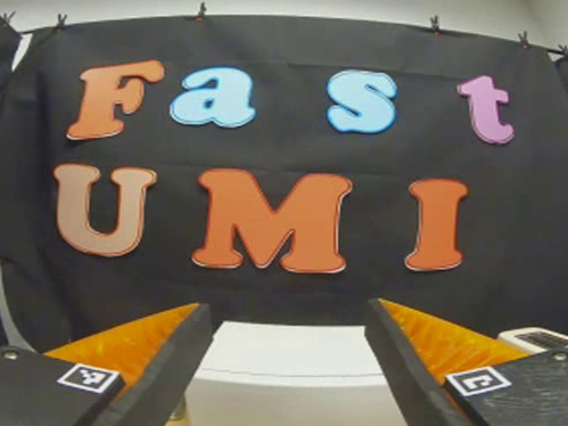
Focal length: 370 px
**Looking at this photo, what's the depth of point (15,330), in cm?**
87.5 cm

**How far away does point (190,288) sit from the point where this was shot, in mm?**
879 mm

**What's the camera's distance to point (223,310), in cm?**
87.8 cm

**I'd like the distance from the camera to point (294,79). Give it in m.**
0.899 m

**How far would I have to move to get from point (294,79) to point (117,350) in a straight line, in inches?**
36.2 in

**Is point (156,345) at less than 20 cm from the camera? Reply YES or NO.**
YES

